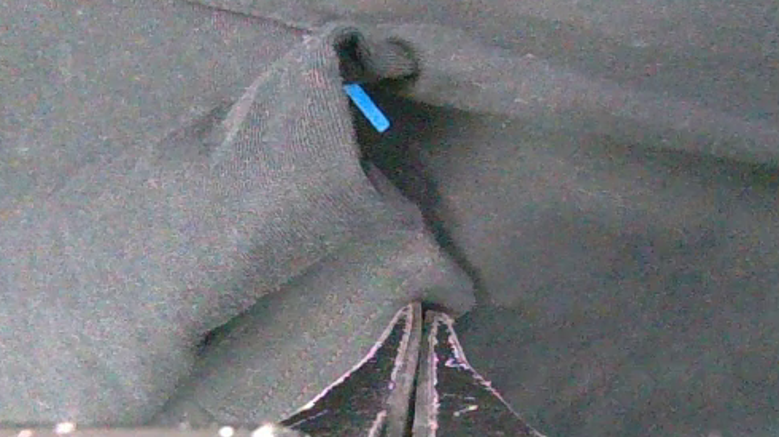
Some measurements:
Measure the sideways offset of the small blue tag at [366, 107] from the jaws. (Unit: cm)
It comes to 1.4 cm to the left.
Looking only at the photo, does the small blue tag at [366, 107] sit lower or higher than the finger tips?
The small blue tag at [366, 107] is higher in the photo.
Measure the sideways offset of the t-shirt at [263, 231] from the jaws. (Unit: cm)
It comes to 2.5 cm to the left.
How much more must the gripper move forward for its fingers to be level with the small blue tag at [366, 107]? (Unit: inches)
1.3 in ahead.
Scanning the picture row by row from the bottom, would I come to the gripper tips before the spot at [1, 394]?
No.
